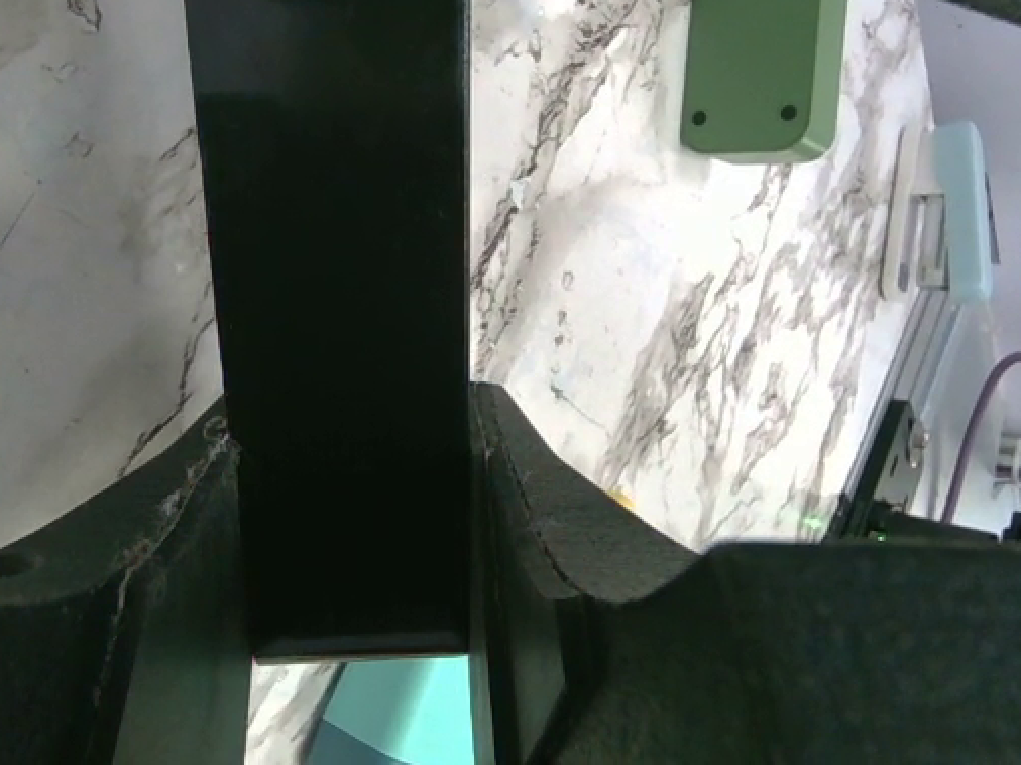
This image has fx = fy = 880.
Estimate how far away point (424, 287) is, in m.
0.104
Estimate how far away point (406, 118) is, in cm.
9.7
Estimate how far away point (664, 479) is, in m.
0.333
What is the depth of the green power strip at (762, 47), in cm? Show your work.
Physical span: about 5.2 cm
Opposite edges: (689, 41), (842, 54)
Span in pixels = sqrt((842 - 689)^2 + (54 - 41)^2) = 154 px
Distance = focal length * physical span / span in pixels = 880 * 5.2 / 154 = 29.7 cm
